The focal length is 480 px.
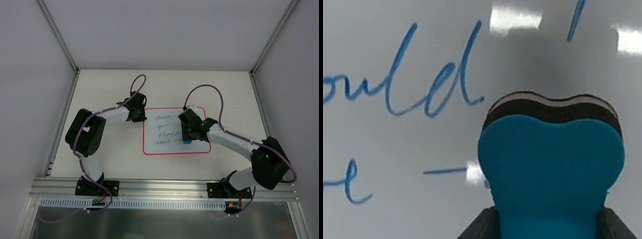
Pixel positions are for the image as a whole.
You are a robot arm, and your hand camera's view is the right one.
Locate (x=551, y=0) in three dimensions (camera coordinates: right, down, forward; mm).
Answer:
(27, -45, 183)

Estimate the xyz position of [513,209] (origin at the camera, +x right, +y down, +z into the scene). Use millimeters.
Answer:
(9, 26, 138)

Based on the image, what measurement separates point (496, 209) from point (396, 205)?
0.086 meters

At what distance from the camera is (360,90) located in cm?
20.4

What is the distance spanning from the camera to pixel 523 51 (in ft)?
0.619

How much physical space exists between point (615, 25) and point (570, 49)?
0.019 metres

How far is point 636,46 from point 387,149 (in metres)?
0.110

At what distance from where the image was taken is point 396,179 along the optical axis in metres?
0.210

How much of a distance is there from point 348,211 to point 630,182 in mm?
124

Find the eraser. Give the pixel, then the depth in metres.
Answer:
(550, 173), 0.133 metres

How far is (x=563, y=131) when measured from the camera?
12.8 centimetres

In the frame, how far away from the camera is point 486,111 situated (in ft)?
0.646

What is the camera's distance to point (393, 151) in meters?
0.208

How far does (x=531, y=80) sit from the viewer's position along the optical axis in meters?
0.191

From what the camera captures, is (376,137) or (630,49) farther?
(376,137)

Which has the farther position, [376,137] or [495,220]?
[376,137]

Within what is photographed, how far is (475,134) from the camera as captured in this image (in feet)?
0.656

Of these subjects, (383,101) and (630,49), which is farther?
(383,101)
